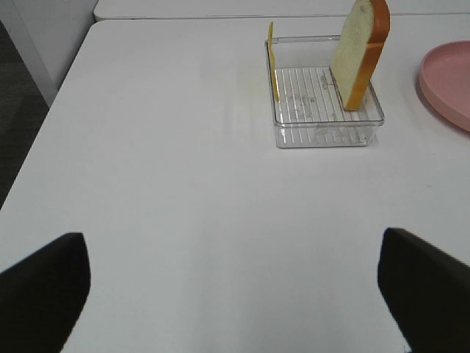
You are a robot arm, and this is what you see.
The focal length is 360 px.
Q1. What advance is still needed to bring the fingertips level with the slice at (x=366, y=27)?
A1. The slice at (x=366, y=27) is 37 cm ahead.

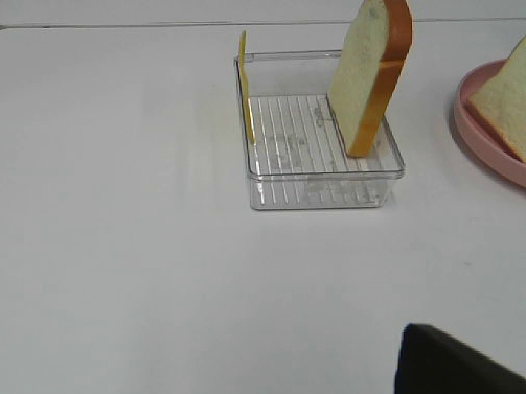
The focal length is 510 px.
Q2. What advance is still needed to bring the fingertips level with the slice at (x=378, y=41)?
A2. The slice at (x=378, y=41) is 37 cm ahead.

